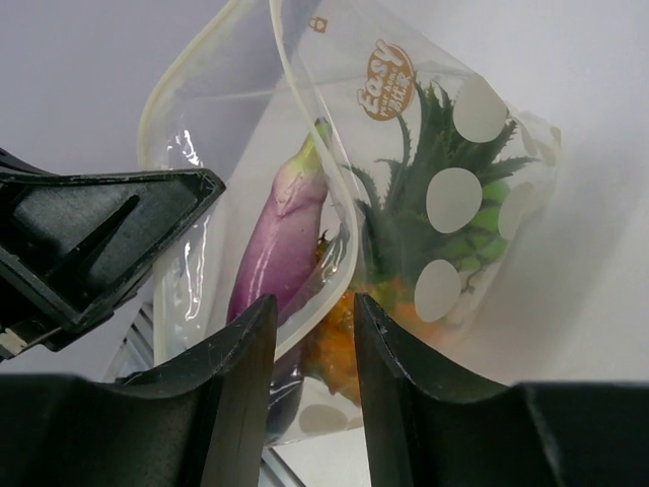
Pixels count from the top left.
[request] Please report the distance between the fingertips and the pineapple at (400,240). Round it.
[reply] approximately 2 inches
